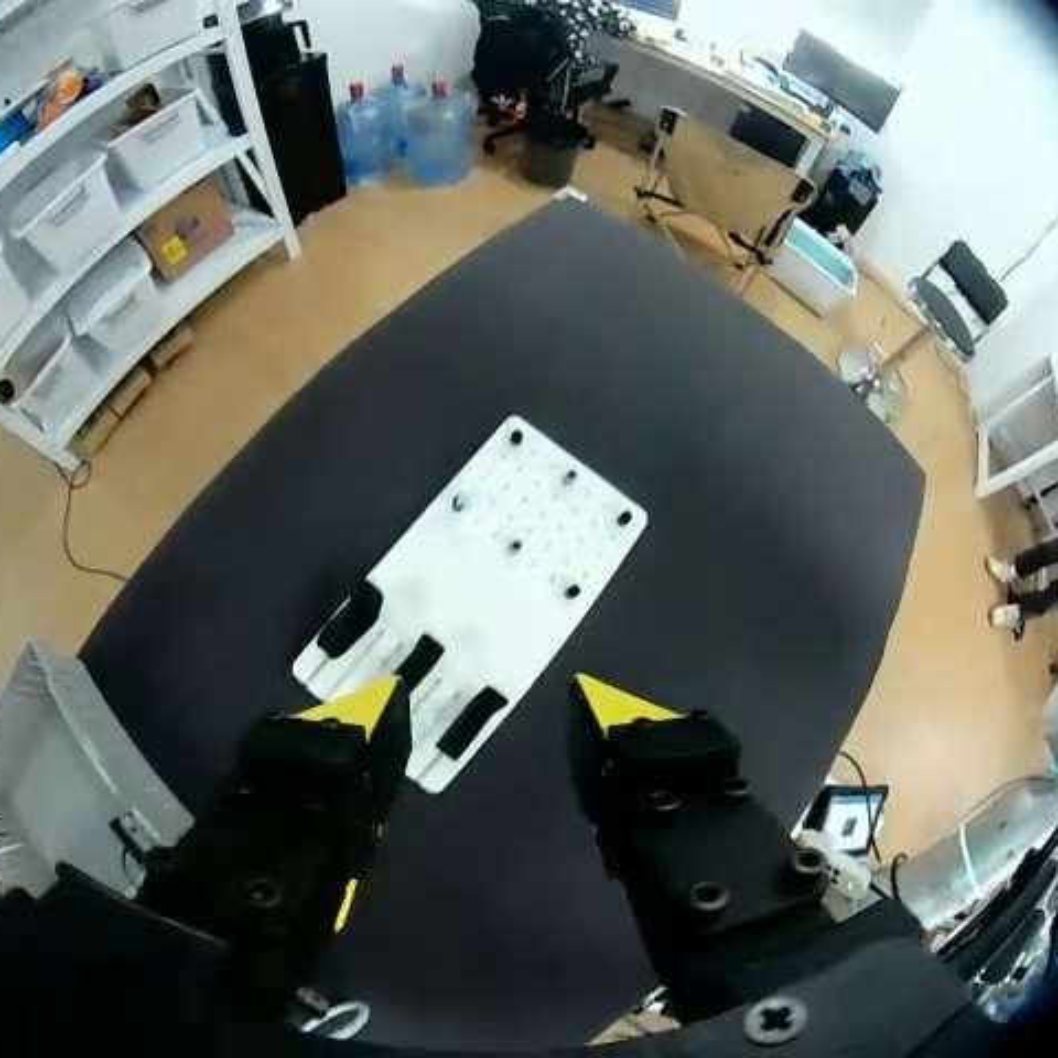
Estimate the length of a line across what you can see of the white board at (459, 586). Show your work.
Physical size ≈ 16.0 cm
Edge pixels: (401, 536), (548, 663)
Apparent size = √((548 - 401)² + (663 - 536)²) = 194 px
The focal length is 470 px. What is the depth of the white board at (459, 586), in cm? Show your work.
Depth = focal length · physical size / apparent size = 470 · 16.0 / 194 = 38.8 cm
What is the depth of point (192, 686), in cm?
33.4
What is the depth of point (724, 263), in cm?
158.3
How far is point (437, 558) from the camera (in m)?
0.38
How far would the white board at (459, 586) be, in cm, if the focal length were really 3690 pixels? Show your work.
Depth = focal length · physical size / apparent size = 3690 · 16.0 / 194 = 304.3 cm
